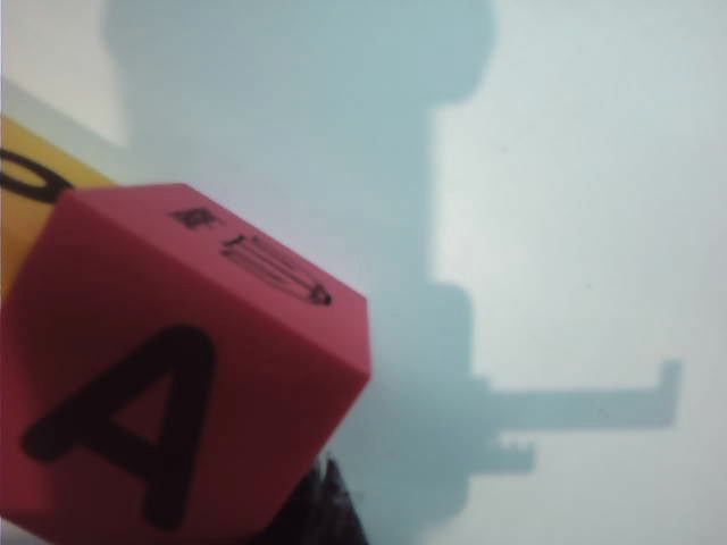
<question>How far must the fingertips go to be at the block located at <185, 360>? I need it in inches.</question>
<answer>~1.5 inches</answer>
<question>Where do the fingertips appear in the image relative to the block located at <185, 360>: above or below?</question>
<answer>below</answer>
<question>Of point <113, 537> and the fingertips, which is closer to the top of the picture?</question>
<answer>the fingertips</answer>
